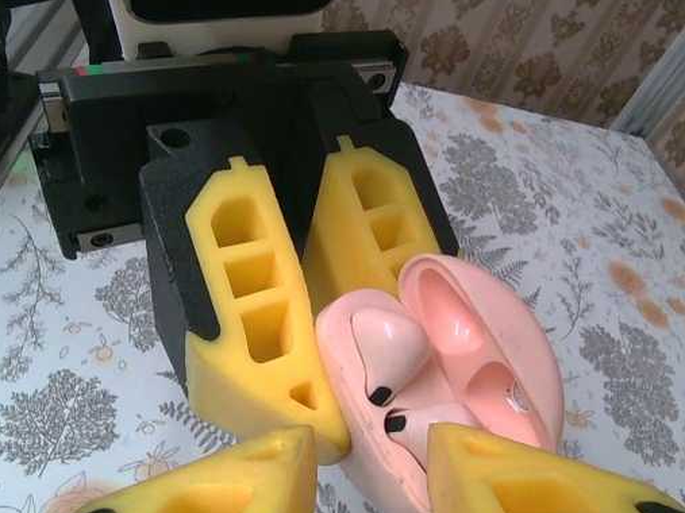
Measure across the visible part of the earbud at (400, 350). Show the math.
Actual span ≈ 1.3 cm
Opposite edges: (363, 359), (430, 344)
Span in pixels = √((430 - 363)² + (359 - 344)²) = 69 px
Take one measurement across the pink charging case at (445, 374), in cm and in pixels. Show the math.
Actual span ≈ 4.2 cm
Opposite edges: (352, 434), (534, 318)
Span in pixels = √((534 - 352)² + (434 - 318)²) = 216 px
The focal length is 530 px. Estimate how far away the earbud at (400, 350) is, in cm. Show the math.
Depth = focal length · actual span / span in pixels = 530 · 1.3 / 69 = 10.0 cm
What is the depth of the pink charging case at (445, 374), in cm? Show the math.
Depth = focal length · actual span / span in pixels = 530 · 4.2 / 216 = 10.3 cm
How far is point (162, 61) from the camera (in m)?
0.127
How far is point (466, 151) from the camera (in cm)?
58.6
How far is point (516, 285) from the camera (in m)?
0.468
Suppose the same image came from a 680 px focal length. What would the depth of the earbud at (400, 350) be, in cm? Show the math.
Depth = focal length · actual span / span in pixels = 680 · 1.3 / 69 = 12.8 cm
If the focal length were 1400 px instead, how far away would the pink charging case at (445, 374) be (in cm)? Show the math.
Depth = focal length · actual span / span in pixels = 1400 · 4.2 / 216 = 27.2 cm
